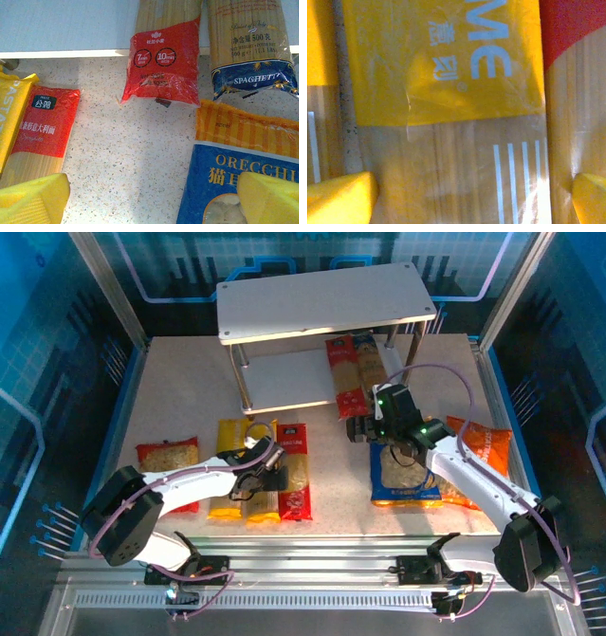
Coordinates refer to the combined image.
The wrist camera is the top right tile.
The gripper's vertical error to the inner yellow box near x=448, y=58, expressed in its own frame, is 5 cm up.
